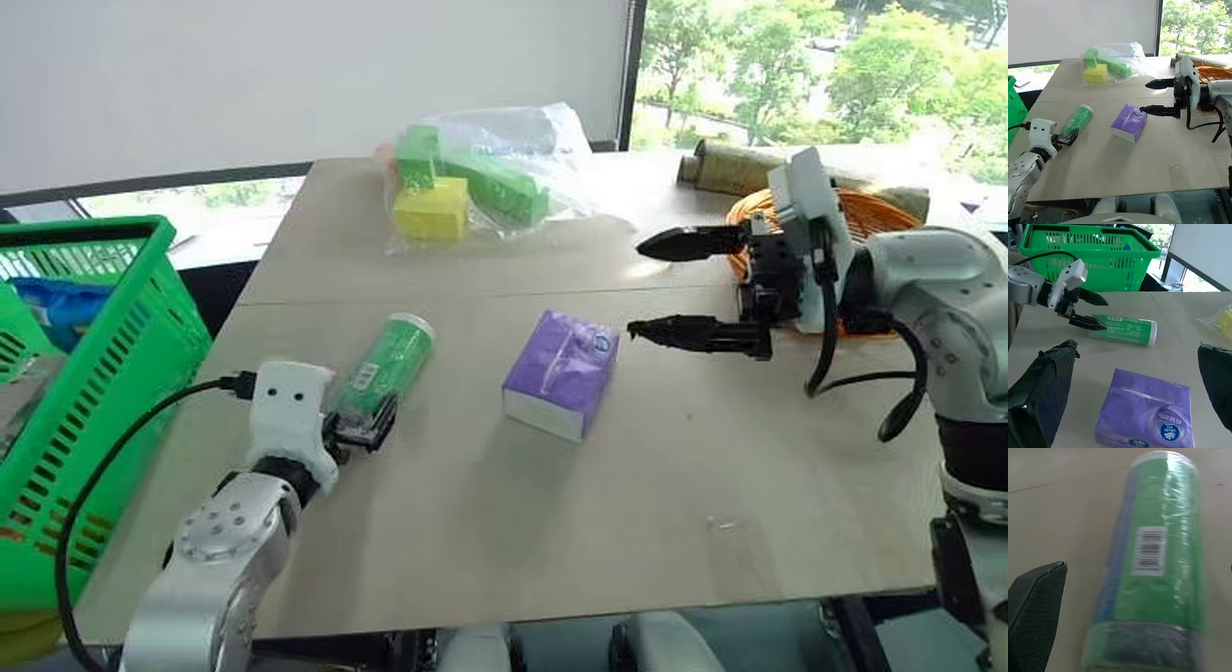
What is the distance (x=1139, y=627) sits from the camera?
9.5cm

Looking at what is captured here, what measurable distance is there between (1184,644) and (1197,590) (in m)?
0.030

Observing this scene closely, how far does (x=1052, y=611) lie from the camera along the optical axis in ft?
0.285

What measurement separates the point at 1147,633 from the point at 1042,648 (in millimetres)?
39

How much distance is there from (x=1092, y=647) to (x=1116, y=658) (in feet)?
0.046

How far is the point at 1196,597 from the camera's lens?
107 mm

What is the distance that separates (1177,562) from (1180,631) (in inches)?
1.31

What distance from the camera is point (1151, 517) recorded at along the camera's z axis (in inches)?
5.18

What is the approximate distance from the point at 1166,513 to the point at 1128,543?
0.029m

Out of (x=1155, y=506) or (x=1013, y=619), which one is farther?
(x=1155, y=506)

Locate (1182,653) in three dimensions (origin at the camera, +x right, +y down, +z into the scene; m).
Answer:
(0.023, 0.035, 0.087)

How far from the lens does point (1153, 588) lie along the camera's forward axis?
10.3 centimetres

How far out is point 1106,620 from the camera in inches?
4.02

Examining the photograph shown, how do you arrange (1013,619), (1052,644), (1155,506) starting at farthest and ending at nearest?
(1155,506) > (1052,644) > (1013,619)

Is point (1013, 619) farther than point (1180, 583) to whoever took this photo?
No

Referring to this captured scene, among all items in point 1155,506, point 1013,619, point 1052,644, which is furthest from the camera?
point 1155,506

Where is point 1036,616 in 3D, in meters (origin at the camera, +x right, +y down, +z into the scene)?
(-0.024, 0.017, 0.071)

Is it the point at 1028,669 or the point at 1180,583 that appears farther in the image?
the point at 1180,583

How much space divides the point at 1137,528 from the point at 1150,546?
0.016 m

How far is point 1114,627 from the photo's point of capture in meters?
0.098

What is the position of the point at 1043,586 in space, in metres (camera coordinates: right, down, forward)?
(-0.025, 0.008, 0.078)

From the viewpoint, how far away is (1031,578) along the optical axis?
0.077 m

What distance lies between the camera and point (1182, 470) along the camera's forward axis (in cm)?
16.3
